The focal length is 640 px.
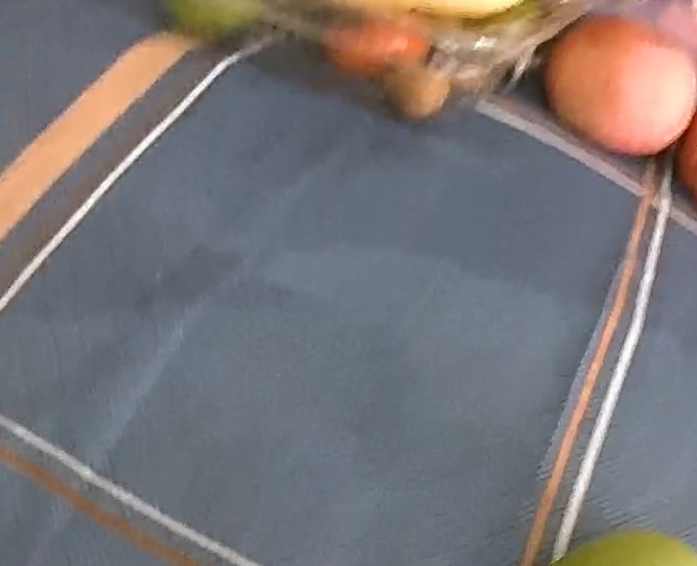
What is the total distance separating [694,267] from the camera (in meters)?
0.250

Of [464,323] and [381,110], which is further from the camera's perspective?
[381,110]

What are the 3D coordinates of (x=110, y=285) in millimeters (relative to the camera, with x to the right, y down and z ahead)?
(-76, -4, 198)

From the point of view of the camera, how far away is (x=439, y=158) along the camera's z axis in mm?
253

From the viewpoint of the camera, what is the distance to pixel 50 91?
0.810 feet

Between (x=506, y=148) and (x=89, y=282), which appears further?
(x=506, y=148)

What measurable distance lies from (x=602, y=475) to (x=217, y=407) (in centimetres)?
12.2

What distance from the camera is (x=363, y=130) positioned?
0.836 feet

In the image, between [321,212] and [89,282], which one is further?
[321,212]

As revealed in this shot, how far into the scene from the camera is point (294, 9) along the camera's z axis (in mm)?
248

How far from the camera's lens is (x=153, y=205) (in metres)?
0.218

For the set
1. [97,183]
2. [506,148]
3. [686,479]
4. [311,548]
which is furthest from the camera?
[506,148]

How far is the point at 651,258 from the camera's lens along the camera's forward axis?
246mm

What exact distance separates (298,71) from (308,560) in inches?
7.87

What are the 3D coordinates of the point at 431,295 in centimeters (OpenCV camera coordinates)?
(2.7, 0.4, 21.4)

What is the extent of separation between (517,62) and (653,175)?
0.093m

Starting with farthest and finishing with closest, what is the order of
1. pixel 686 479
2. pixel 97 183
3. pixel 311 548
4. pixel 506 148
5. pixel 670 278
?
pixel 506 148 > pixel 670 278 > pixel 97 183 > pixel 686 479 > pixel 311 548

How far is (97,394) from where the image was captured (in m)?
0.177

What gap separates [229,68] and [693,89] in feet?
0.660

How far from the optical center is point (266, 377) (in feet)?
0.616

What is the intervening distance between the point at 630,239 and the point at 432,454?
0.133 m

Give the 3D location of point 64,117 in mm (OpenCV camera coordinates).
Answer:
(-115, -74, 239)

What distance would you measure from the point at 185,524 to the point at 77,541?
1.22 inches
